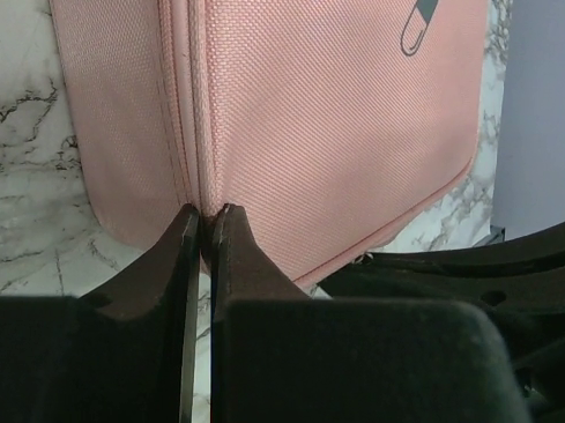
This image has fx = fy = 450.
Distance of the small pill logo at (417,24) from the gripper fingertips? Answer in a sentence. The distance from the fingertips to the small pill logo at (417,24) is 13.3 centimetres.
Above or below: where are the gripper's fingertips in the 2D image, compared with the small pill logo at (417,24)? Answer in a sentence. In the 2D image, the gripper's fingertips are below the small pill logo at (417,24).
